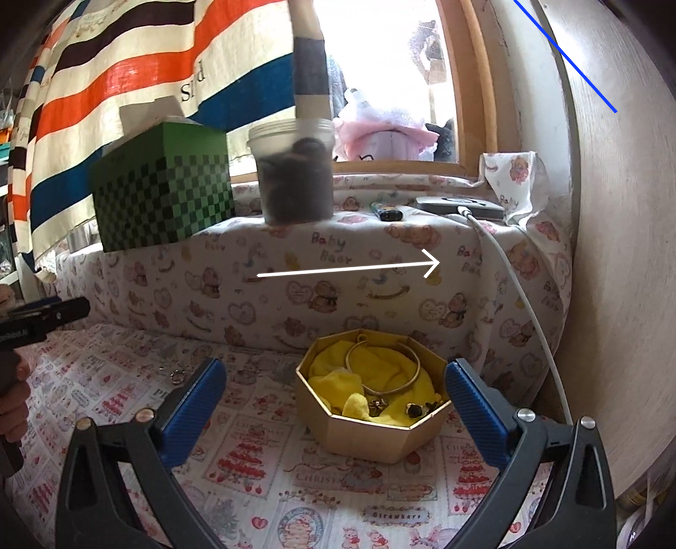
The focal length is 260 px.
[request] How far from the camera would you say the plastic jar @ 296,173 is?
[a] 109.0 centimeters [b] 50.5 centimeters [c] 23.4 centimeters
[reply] [c]
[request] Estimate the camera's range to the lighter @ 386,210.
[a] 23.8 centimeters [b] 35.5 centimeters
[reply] [a]
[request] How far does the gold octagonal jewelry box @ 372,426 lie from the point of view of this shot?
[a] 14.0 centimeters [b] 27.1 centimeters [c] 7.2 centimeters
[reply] [a]
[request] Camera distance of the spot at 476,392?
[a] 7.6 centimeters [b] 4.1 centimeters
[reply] [a]
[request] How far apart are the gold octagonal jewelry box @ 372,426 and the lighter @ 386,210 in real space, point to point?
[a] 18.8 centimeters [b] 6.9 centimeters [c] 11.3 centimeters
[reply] [a]
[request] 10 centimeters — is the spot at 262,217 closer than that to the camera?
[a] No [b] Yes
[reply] [a]
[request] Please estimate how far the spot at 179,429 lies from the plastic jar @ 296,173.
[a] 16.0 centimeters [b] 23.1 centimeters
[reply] [b]
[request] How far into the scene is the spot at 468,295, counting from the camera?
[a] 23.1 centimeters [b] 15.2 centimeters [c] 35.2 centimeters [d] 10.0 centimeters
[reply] [a]
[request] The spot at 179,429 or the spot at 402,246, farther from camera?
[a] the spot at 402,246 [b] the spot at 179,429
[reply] [a]
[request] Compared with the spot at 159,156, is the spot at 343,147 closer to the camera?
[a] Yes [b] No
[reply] [b]
